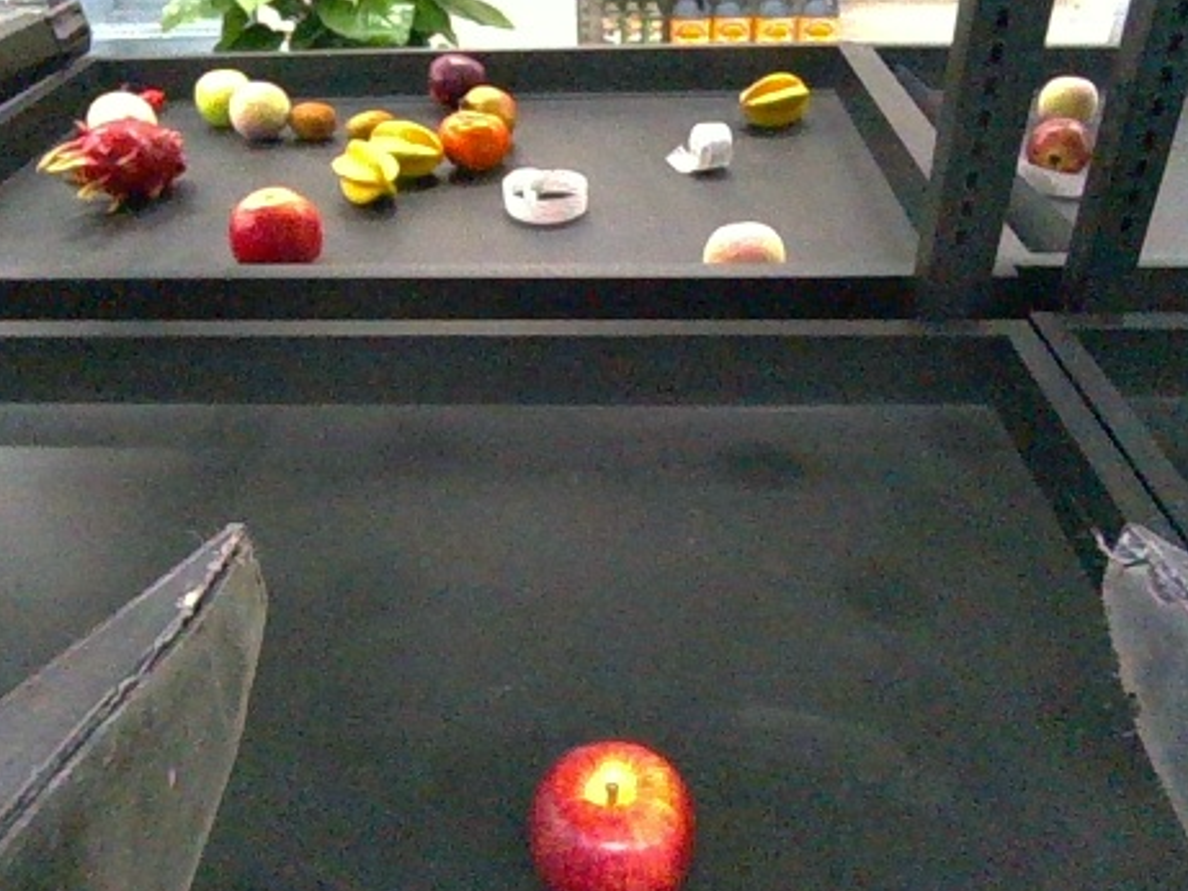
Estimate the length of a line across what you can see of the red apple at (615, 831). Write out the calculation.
True span ≈ 7.3 cm
Edges: (532, 831), (691, 831)
Span in pixels = 691 - 532 = 159 px
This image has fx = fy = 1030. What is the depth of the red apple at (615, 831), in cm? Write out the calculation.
Distance = focal length · true span / span in pixels = 1030 · 7.3 / 159 = 47.3 cm
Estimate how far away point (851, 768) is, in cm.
55.6
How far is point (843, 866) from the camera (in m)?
0.508
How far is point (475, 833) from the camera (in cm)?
52.4
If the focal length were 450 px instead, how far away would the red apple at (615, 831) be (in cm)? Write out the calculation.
Distance = focal length · true span / span in pixels = 450 · 7.3 / 159 = 20.7 cm
